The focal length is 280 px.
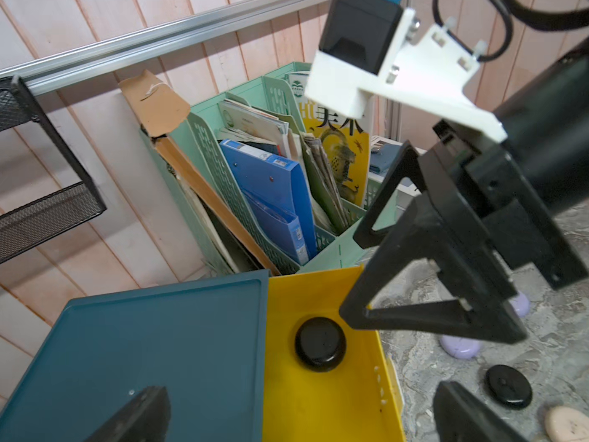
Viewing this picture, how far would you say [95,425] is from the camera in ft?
0.632

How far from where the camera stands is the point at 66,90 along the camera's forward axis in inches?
15.76

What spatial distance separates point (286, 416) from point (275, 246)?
273mm

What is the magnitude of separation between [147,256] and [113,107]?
249mm

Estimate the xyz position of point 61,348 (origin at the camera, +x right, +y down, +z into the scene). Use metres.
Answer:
(-0.199, 0.102, 0.243)

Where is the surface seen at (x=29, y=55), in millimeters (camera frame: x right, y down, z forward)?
(-327, -191, 366)

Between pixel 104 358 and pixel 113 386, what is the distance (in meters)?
0.028

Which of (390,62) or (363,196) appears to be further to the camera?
(363,196)

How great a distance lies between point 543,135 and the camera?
0.374 ft

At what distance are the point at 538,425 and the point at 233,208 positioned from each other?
1.749 feet

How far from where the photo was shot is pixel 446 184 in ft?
0.373

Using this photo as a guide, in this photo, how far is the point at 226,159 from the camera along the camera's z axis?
1.489ft

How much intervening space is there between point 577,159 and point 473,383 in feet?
1.178

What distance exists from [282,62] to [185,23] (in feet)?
0.688

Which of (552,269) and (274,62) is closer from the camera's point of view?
(552,269)

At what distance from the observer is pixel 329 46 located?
0.128m

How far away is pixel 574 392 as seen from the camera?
0.334m

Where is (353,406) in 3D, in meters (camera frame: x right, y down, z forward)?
(0.049, 0.142, 0.225)

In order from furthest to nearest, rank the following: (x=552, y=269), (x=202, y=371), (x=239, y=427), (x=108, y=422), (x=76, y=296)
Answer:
1. (x=76, y=296)
2. (x=202, y=371)
3. (x=239, y=427)
4. (x=552, y=269)
5. (x=108, y=422)

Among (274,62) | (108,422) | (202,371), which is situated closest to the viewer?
(108,422)

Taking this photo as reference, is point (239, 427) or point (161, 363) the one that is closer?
point (239, 427)

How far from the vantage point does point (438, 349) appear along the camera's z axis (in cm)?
39.8

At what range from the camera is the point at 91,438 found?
2.80 inches
